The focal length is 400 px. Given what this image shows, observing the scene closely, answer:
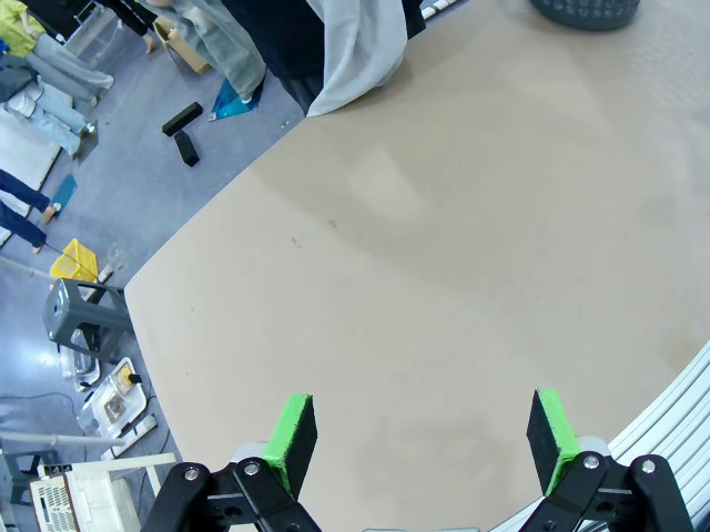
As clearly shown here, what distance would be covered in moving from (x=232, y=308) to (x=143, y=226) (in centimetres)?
178.3

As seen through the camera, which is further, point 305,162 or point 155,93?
point 155,93

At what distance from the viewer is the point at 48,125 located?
2250 millimetres

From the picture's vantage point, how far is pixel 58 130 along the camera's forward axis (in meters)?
2.342

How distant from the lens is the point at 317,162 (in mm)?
547

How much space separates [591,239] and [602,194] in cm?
5.9

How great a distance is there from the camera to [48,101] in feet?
7.159

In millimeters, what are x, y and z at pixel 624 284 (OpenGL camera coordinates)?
(286, -14, -359)

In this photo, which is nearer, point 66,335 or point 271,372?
point 271,372

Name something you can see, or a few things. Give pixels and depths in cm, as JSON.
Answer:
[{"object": "pants", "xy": [357, 50], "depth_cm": 48.3}, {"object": "grey stool", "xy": [81, 316], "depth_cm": 151.9}]

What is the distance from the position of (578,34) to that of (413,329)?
494 mm

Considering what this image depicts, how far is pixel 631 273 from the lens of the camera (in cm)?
35.9

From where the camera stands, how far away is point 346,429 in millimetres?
427

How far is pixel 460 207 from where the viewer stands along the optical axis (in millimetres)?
452

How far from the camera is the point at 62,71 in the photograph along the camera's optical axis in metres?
2.320

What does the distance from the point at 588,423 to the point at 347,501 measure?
27.3 centimetres

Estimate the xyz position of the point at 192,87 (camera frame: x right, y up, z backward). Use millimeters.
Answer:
(-1026, 1169, -2218)

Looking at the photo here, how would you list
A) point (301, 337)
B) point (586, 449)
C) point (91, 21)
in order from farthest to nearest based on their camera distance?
point (91, 21) → point (301, 337) → point (586, 449)
